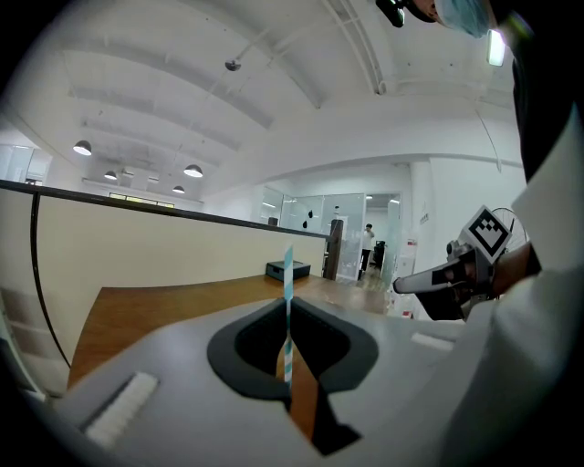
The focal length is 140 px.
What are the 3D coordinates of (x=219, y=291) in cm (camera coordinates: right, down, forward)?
(-26.5, 22.9, 46.7)

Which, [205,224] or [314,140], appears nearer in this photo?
[205,224]

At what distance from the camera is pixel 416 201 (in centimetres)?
232.3

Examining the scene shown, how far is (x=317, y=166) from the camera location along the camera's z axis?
7.182 ft

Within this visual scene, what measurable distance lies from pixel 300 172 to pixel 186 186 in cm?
491.6

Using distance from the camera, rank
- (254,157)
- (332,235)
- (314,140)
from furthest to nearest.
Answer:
1. (254,157)
2. (314,140)
3. (332,235)

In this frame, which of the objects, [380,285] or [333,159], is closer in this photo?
[333,159]

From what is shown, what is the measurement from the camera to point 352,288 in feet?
2.185

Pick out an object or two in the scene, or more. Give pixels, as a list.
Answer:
- teal-and-white striped straw (289, 275)

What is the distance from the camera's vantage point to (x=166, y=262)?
0.392 metres

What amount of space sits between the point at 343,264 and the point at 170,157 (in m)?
6.576

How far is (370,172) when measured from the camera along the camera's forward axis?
3.359m

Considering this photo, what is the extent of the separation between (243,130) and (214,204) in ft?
9.063

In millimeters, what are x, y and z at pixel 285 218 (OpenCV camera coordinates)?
(-151, -461, 4859)

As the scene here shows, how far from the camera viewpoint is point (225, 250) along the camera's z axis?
58.0 cm

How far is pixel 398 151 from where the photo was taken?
138.0cm

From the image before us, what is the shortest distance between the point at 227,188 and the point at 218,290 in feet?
14.224

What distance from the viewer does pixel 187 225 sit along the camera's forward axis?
1.478 ft
